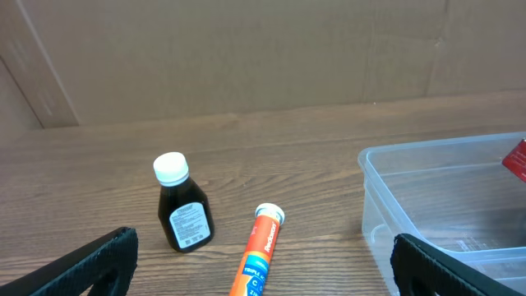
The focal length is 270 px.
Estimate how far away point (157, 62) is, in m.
0.55
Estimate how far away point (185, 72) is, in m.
0.56
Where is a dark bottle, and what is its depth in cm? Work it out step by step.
Position in the image: (185, 215)
Opposite edges: (159, 207), (206, 195)
Size in pixels = √((206 − 159)² + (207 − 195)²) = 49 px
Physical size ≈ 4.7 cm
Depth = focal length × physical size ÷ size in pixels = 270 × 4.7 ÷ 49 = 25.9 cm
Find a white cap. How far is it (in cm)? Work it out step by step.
Position in the image: (170, 167)
Opposite edges: (166, 153), (176, 184)
Size in pixels = √((176 − 166)² + (184 − 153)²) = 33 px
Physical size ≈ 3.3 cm
Depth = focal length × physical size ÷ size in pixels = 270 × 3.3 ÷ 33 = 27.0 cm
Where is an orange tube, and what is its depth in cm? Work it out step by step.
Position in the image: (252, 270)
Opposite edges: (245, 248), (271, 256)
Size in pixels = √((271 − 245)² + (256 − 248)²) = 27 px
Physical size ≈ 2.6 cm
Depth = focal length × physical size ÷ size in pixels = 270 × 2.6 ÷ 27 = 26.0 cm
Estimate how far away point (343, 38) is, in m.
0.54
